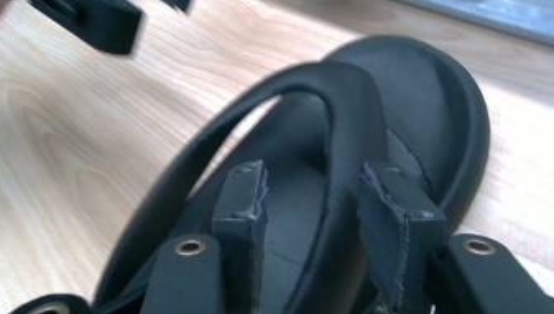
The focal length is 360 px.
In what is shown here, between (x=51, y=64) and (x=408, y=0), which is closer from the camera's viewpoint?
(x=408, y=0)

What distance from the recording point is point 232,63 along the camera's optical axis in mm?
267

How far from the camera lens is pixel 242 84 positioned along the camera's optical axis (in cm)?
25.1

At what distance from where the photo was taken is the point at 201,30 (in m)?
0.30

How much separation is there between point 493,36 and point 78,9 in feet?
0.73

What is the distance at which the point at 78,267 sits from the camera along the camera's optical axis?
20.3cm

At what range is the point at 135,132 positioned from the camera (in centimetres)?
25.2

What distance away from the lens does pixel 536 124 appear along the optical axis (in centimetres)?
17.9

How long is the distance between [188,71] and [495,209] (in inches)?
8.74

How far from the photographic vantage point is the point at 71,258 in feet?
0.68

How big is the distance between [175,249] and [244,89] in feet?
0.62

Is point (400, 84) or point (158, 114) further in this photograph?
point (158, 114)

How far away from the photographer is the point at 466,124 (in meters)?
0.17

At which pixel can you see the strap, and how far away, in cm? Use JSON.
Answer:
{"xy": [347, 138], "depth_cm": 11.5}

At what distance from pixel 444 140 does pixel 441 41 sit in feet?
0.30

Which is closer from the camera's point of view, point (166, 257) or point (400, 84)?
point (166, 257)

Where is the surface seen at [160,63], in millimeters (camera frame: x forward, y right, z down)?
(291, -93, -75)

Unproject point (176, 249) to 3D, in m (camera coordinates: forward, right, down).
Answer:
(0.071, -0.020, 0.018)
